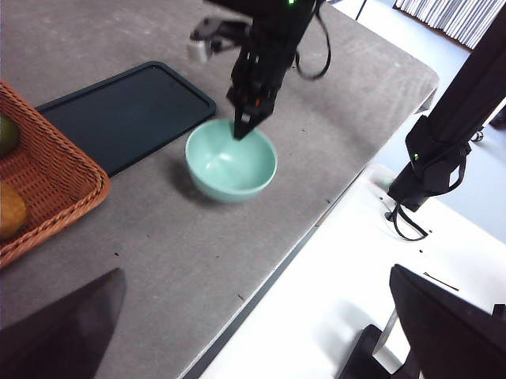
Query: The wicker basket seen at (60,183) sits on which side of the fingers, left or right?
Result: My answer: left.
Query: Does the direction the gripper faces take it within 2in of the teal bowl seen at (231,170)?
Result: Nope
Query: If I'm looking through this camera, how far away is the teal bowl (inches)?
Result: Depth: 21.2in.
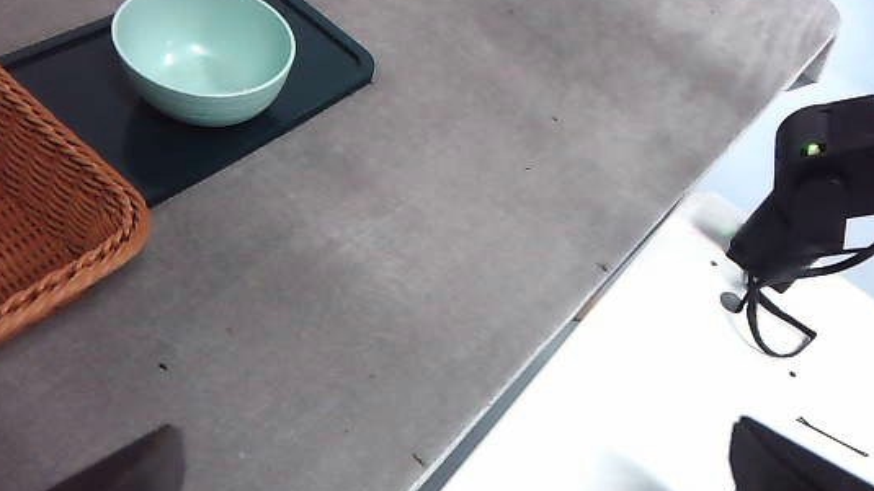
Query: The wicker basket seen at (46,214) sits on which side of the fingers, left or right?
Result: My answer: left.
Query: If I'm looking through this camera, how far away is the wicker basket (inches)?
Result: Depth: 17.8in.
